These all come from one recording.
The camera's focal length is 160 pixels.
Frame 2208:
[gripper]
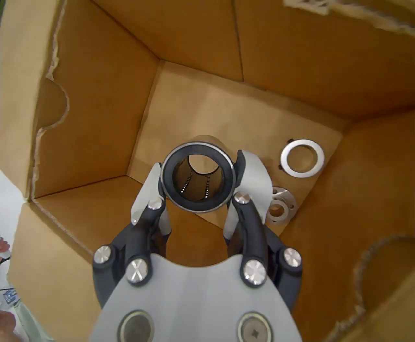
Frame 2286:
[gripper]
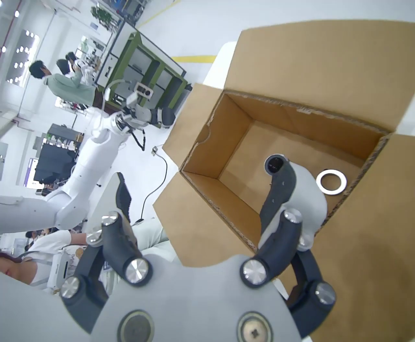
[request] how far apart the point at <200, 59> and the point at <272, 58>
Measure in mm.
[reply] 2113
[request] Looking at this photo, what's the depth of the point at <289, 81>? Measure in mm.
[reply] 238
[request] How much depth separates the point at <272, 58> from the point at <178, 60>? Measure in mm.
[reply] 2115
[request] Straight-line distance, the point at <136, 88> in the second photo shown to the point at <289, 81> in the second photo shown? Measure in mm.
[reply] 403
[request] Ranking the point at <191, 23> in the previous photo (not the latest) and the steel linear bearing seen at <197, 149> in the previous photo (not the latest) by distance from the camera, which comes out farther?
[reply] point at <191, 23> in the previous photo (not the latest)
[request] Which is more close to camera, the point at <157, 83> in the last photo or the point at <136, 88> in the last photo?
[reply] point at <136, 88> in the last photo
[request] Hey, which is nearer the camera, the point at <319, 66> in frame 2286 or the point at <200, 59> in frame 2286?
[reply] point at <319, 66> in frame 2286
